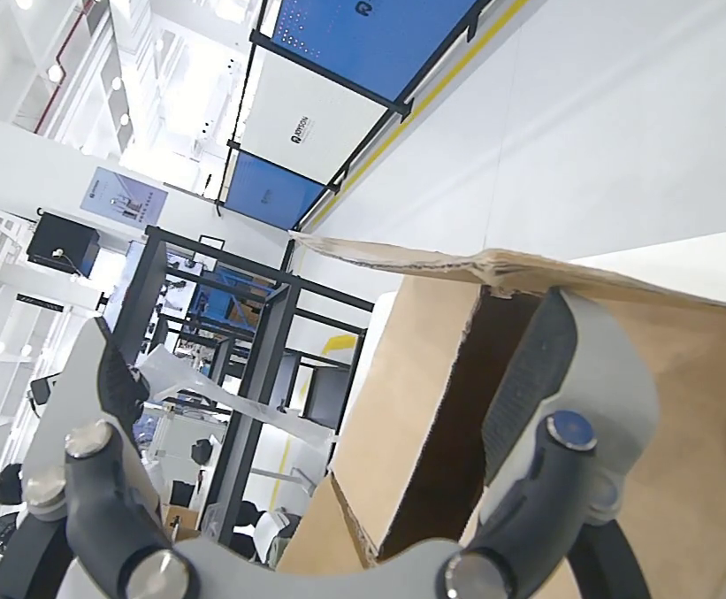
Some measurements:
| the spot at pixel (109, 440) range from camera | 3.0in |
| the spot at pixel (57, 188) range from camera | 137.5in |
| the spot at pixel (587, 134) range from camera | 52.7in |
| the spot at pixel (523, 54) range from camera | 71.8in |
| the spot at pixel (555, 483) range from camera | 2.8in |
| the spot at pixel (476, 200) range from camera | 72.9in |
